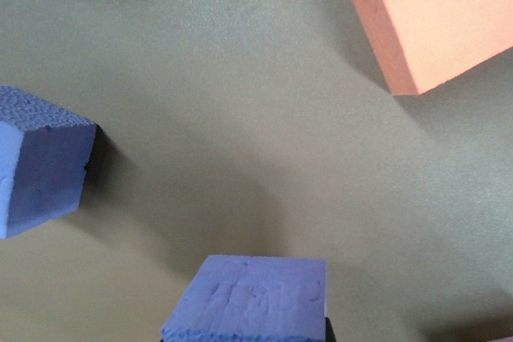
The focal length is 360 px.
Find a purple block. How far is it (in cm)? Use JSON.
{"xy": [33, 144], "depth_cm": 17.0}
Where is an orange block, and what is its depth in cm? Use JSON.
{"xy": [431, 32], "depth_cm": 13.0}
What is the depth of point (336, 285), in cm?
22.8
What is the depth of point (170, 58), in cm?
20.0
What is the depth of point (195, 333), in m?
0.126
